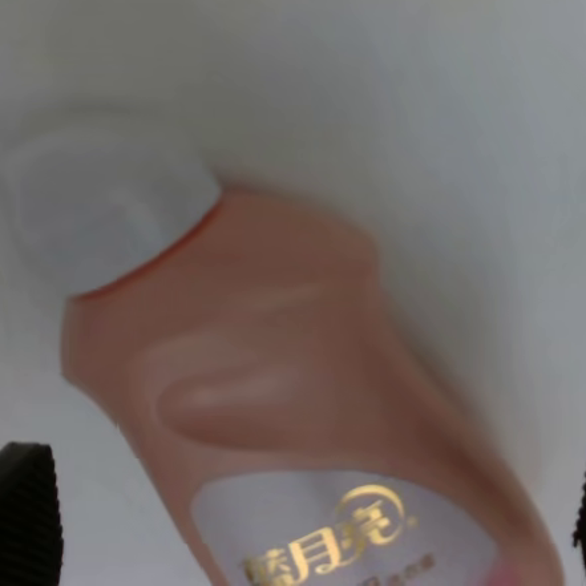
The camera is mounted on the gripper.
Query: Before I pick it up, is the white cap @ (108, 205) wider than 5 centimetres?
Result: no
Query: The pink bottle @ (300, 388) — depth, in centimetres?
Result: The depth of the pink bottle @ (300, 388) is 12.2 centimetres.
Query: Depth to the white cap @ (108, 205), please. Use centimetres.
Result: The white cap @ (108, 205) sits 11.8 centimetres from the camera.
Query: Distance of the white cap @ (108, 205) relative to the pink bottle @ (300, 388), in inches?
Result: The actual distance between the pink bottle @ (300, 388) and the white cap @ (108, 205) is close to 1.6 inches.
